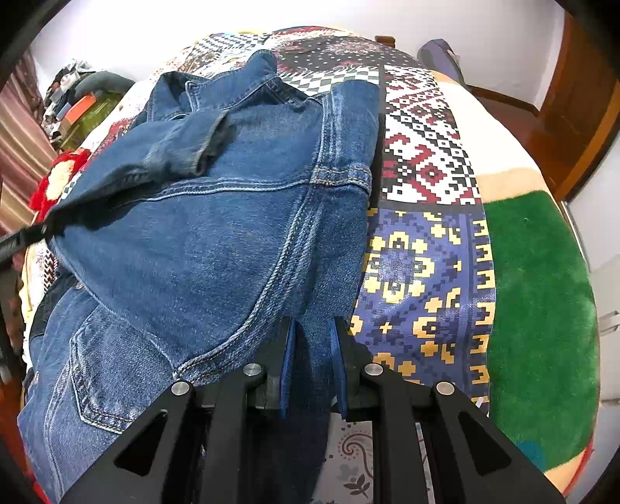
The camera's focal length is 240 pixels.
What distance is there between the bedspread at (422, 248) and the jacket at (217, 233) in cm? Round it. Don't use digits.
Twelve centimetres
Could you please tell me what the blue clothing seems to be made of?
Denim fabric
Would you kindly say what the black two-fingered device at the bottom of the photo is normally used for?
Gripping and picking up objects
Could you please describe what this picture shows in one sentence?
A black gripper reaches over blue denim clothing lying on colourful patterned fabric, with a green and cream cover beneath it and a pile of items in the background.
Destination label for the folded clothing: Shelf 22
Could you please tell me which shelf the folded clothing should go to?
Shelf 22
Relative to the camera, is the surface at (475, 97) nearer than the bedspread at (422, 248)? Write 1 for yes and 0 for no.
0
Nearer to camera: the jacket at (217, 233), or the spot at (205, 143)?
The jacket
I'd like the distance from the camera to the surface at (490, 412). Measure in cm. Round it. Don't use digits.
Seven centimetres
